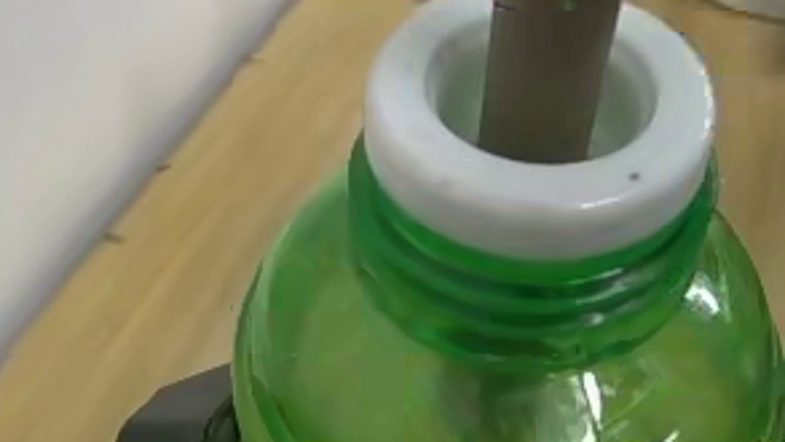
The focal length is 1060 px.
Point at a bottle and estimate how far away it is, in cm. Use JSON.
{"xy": [507, 371], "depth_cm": 6.5}
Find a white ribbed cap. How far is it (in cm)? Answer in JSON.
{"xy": [486, 202], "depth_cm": 5.8}
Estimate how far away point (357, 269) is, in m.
0.07
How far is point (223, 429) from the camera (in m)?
0.08
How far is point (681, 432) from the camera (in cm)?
6.9
